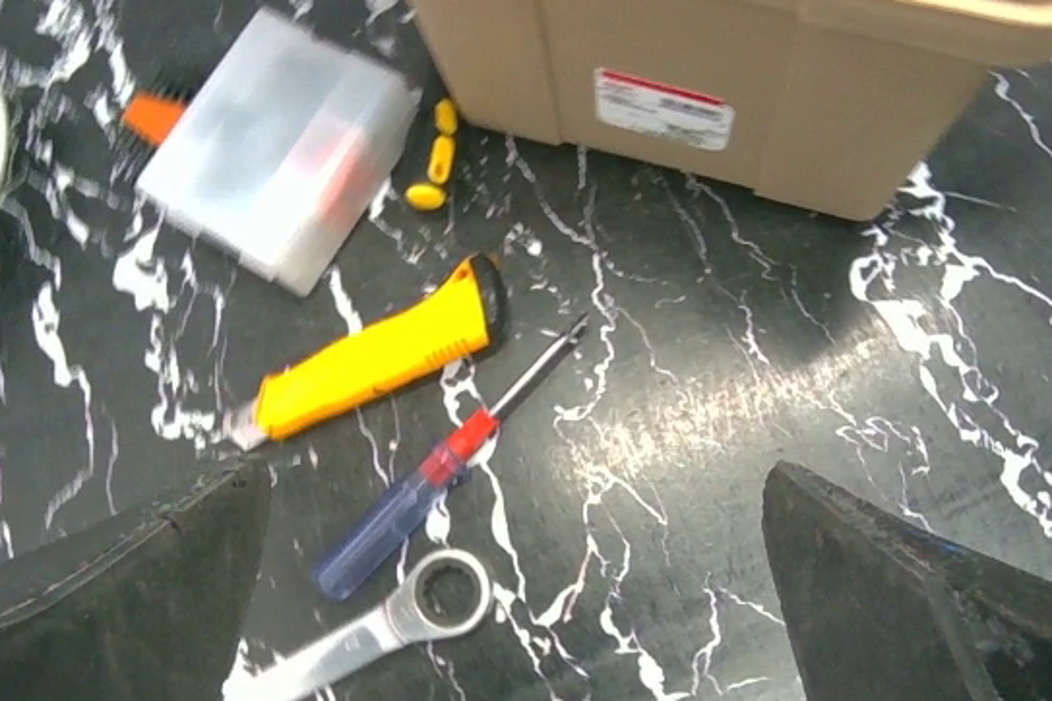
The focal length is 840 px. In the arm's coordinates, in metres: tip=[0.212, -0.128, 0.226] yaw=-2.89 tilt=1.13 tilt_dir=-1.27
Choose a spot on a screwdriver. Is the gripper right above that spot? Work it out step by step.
Screwdriver: pixel (394, 516)
Spot straight below the gripper: (568, 547)
Gap right in the image ≈ -0.072 m
Gap up in the image ≈ 0.012 m
Image right, in the arm's axes = (cos(yaw), sin(yaw)) = (cos(-2.89), sin(-2.89)) = (-0.969, -0.249)
Image up, in the arm's axes = (-sin(yaw), cos(yaw)) = (0.249, -0.969)
Move = gap right · image right + gap up · image up = -0.072 · (-0.969, -0.249) + 0.012 · (0.249, -0.969) = (0.073, 0.006) m
Target = tip + move = (0.212, -0.128) + (0.073, 0.006) = (0.285, -0.122) m
Distance to move = √(0.073² + 0.006²) = 0.073 m
Lined up (within 0.02 m)? 0.073 ≥ 0.02, so no
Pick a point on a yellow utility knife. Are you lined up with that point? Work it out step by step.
Yellow utility knife: pixel (446, 328)
Spot straight below the gripper: (568, 547)
Gap right in the image ≈ -0.050 m
Gap up in the image ≈ 0.092 m
Image right, in the arm's axes = (cos(yaw), sin(yaw)) = (cos(-2.89), sin(-2.89)) = (-0.969, -0.249)
Image up, in the arm's axes = (-sin(yaw), cos(yaw)) = (0.249, -0.969)
Move = gap right · image right + gap up · image up = -0.050 · (-0.969, -0.249) + 0.092 · (0.249, -0.969) = (0.071, -0.077) m
Target = tip + move = (0.212, -0.128) + (0.071, -0.077) = (0.283, -0.205) m
Distance to move = √(0.071² + (-0.077)²) = 0.105 m
Lined up (within 0.02 m)? 0.105 ≥ 0.02, so no
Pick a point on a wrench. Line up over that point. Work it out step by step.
Wrench: pixel (400, 624)
Spot straight below the gripper: (568, 547)
Gap right in the image ≈ -0.069 m
Gap up in the image ≈ -0.032 m
Image right, in the arm's axes = (cos(yaw), sin(yaw)) = (cos(-2.89), sin(-2.89)) = (-0.969, -0.249)
Image up, in the arm's axes = (-sin(yaw), cos(yaw)) = (0.249, -0.969)
Move = gap right · image right + gap up · image up = -0.069 · (-0.969, -0.249) + (-0.032) · (0.249, -0.969) = (0.059, 0.048) m
Target = tip + move = (0.212, -0.128) + (0.059, 0.048) = (0.271, -0.080) m
Distance to move = √(0.059² + 0.048²) = 0.076 m
Lined up to begin with (within 0.02 m)? 0.076 ≥ 0.02, so no
